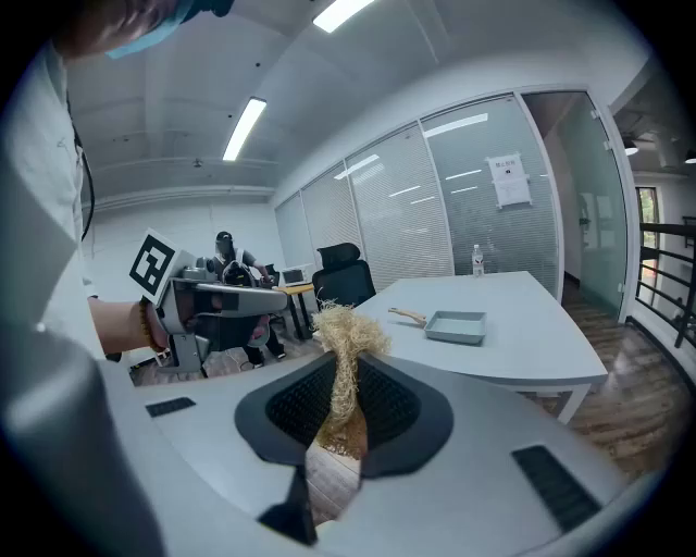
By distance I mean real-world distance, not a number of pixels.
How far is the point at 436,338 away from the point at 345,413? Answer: 454 millimeters
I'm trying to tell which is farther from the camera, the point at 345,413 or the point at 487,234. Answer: the point at 487,234
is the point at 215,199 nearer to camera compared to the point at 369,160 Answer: nope
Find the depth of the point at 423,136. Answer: 1243 millimeters
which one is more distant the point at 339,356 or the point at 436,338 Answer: the point at 436,338
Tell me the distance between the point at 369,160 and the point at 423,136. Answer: 652 millimeters
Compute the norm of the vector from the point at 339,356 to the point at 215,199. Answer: 3610 millimeters
